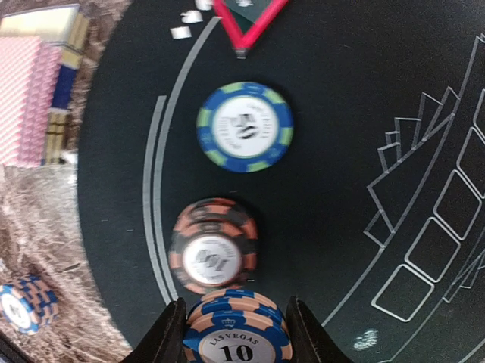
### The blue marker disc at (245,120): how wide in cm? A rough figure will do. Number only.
4

